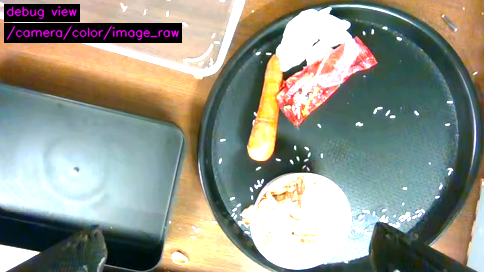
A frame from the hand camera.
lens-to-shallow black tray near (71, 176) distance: 35.0 centimeters
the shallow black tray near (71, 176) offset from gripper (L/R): left by 21.8 centimeters
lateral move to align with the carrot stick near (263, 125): right by 2.8 centimeters
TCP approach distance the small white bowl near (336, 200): 19.7 centimeters
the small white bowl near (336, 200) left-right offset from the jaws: right by 11.8 centimeters
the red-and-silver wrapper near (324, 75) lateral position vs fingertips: right by 10.1 centimeters
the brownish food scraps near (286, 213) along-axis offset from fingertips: 19.8 centimeters
